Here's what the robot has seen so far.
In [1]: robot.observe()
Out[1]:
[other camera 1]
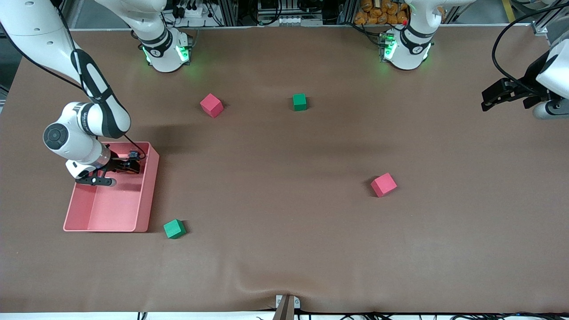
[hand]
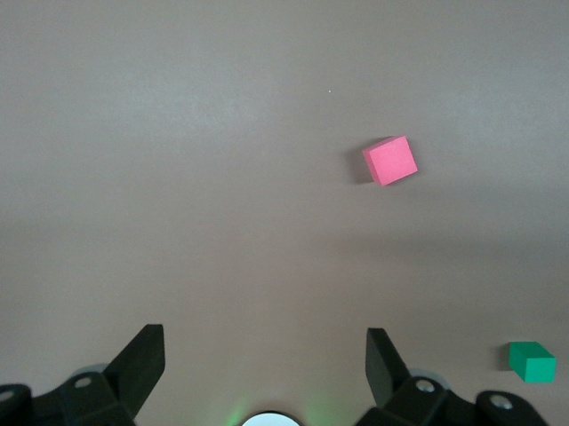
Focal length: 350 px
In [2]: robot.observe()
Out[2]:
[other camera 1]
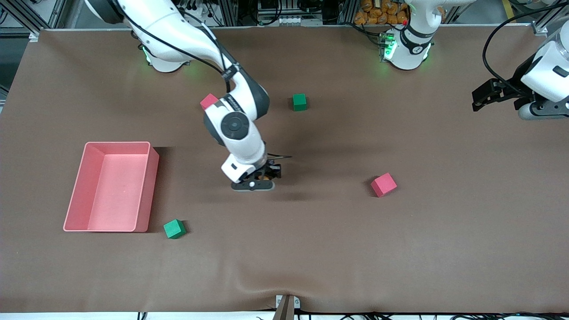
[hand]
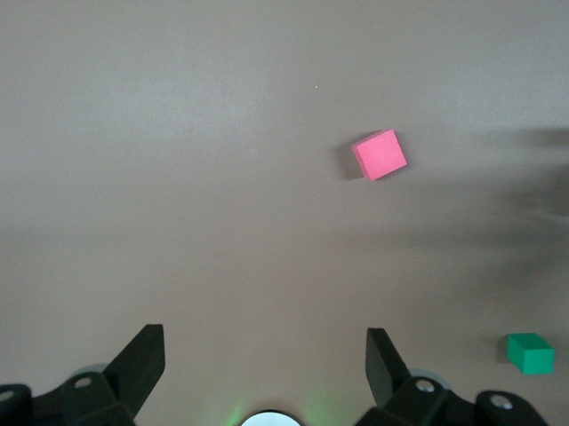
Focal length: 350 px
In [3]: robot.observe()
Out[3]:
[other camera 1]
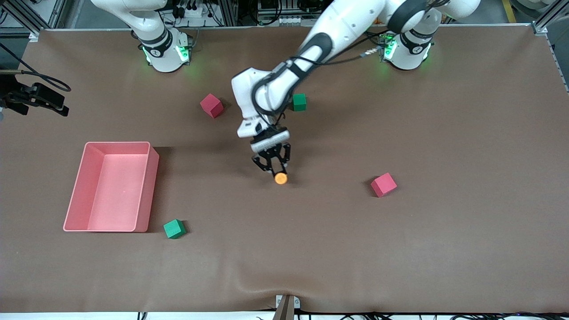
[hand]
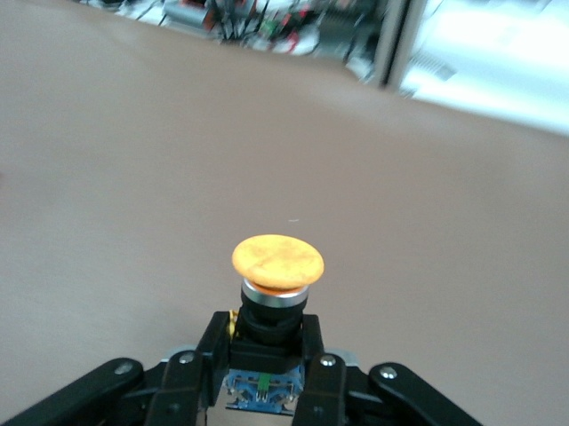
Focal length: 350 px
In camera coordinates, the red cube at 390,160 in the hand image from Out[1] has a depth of 20.9 inches.
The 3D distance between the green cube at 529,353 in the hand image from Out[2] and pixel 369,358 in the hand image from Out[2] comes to 24.5 inches.
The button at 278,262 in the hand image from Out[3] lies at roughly 5.4 inches from the camera.
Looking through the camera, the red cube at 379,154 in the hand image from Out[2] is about 20.7 inches away.
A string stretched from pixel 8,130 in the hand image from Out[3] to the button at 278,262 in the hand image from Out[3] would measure 16.1 inches.
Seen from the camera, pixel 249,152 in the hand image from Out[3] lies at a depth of 14.9 inches.
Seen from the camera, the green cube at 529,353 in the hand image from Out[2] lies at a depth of 23.5 inches.
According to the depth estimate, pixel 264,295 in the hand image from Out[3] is 5.2 inches from the camera.
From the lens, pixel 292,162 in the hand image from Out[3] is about 14.6 inches away.
